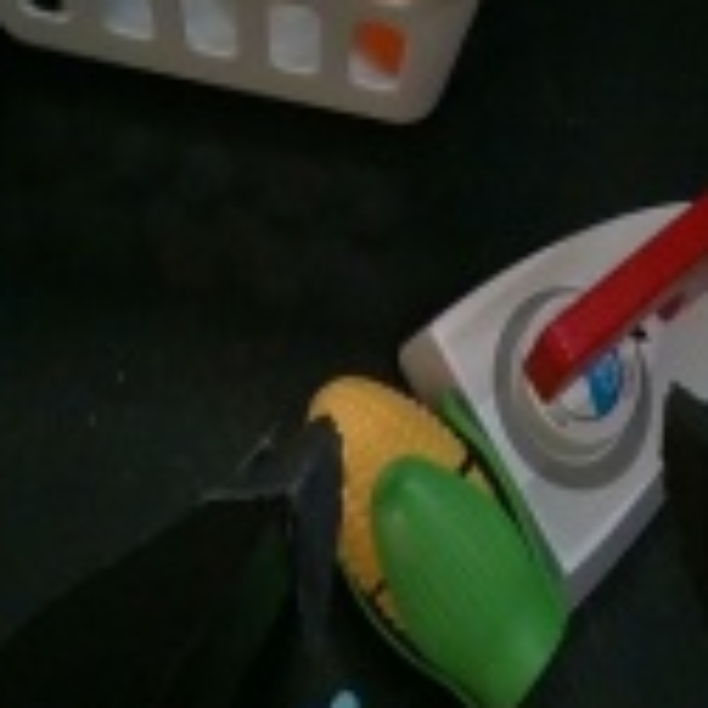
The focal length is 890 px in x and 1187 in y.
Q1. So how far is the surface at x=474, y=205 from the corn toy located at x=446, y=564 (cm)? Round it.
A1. 12

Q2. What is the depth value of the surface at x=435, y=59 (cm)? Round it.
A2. 28

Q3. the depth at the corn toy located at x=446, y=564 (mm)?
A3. 230

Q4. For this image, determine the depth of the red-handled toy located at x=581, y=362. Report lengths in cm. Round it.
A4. 24

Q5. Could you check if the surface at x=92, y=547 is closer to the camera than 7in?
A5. no

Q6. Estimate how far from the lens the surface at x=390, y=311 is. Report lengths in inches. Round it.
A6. 12

